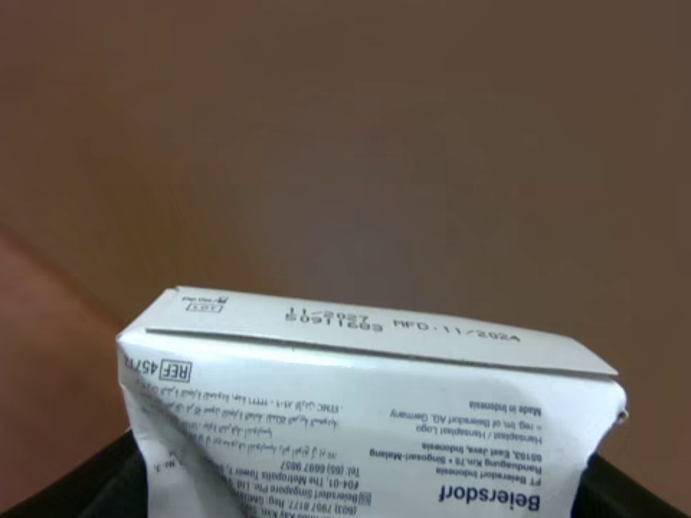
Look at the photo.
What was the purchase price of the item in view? The photo cannot show that.
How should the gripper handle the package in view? It should hold the package gently by its sides, as the thin packaging could be crushed further.
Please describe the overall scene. A white, somewhat crumpled box with printed text is held at the bottom of the view, with dark parts visible on either side of it. The text on its front face appears upside down. The background is a blurred, plain brown surface with a more reddish area at the left.
For this image, is the camera closer to the surface at (x=432, y=108) or not, when compared with the white box at (x=369, y=389)? Yes or no? no
